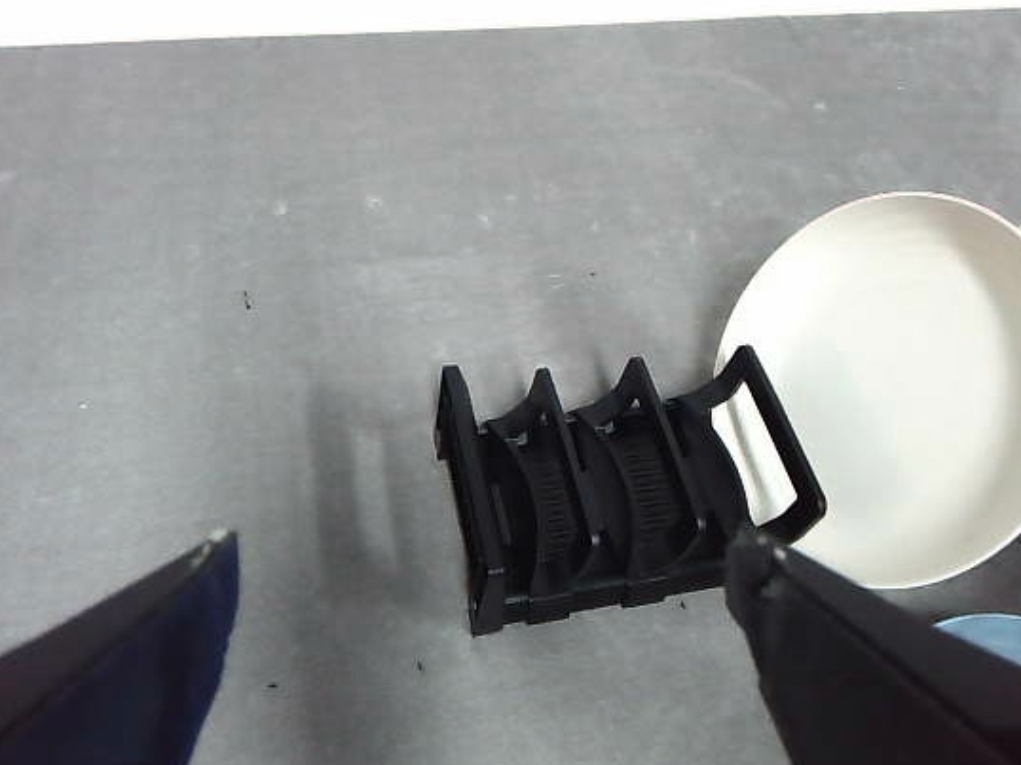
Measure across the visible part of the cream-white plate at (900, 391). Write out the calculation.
Actual span ≈ 19.3 cm
Edge pixels: (836, 210), (994, 553)
Span in the image = sqrt((994 - 836)^2 + (553 - 210)^2) = 378 px
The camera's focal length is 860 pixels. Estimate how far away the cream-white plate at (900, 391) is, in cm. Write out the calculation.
Distance from the camera = focal length * actual span / span in the image = 860 * 19.3 / 378 = 43.9 cm
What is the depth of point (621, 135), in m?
0.71
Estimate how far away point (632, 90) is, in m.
0.75
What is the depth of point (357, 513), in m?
0.49
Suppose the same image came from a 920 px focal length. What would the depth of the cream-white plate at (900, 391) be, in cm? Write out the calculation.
Distance from the camera = focal length * actual span / span in the image = 920 * 19.3 / 378 = 47.0 cm
